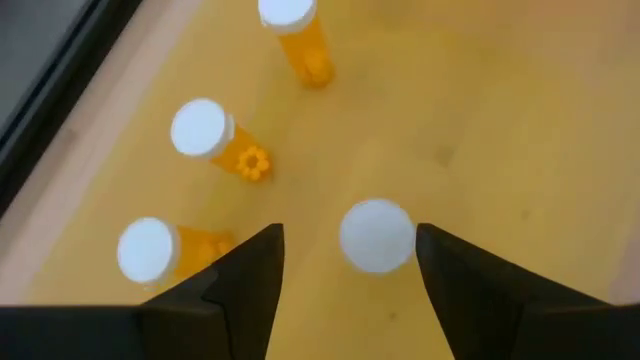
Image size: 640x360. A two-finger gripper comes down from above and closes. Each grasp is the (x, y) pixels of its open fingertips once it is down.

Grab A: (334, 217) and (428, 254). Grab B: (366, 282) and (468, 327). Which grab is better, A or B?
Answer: A

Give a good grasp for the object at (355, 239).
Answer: [[334, 271], [421, 206]]

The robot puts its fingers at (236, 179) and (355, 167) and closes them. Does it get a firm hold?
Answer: No

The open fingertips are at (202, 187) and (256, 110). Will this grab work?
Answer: Yes

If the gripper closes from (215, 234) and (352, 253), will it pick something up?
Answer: No

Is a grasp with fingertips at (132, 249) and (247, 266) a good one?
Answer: Yes

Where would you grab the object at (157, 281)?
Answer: [[183, 303], [193, 202]]

